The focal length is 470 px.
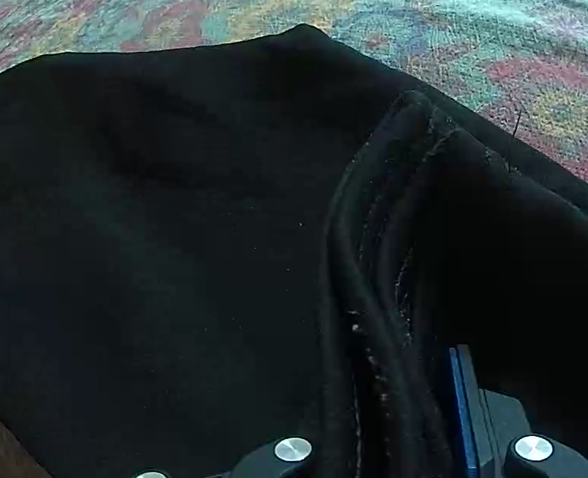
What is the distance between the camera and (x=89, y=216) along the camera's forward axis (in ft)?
0.72

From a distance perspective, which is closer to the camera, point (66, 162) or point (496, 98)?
point (496, 98)

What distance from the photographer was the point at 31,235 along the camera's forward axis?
9.03 inches

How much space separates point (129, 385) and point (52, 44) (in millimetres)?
347

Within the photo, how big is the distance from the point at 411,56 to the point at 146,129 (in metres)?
0.14

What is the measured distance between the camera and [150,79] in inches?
9.34

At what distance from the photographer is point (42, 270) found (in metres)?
0.22

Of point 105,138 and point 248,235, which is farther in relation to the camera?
point 105,138

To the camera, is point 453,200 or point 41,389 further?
point 41,389

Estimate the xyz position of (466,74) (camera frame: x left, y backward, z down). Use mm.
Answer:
(-80, -204, -81)

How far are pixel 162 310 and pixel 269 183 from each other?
7.0 centimetres

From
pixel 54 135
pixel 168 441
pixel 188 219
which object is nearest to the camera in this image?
pixel 168 441

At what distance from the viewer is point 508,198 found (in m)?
0.11

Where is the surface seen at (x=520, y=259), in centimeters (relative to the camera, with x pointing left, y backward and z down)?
(-6.0, -11.4, 0.6)

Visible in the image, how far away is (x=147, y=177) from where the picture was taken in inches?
8.71

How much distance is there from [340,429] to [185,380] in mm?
113

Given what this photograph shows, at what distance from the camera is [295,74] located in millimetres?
208

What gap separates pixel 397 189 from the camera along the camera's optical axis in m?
0.12

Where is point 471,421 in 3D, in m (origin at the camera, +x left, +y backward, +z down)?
(-0.033, -0.081, 0.036)

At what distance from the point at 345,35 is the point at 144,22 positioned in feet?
0.58

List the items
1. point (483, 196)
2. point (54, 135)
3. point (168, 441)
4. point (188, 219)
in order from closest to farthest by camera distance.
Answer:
1. point (483, 196)
2. point (168, 441)
3. point (188, 219)
4. point (54, 135)

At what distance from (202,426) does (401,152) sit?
0.410 feet

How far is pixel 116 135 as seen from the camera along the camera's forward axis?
23.6 cm
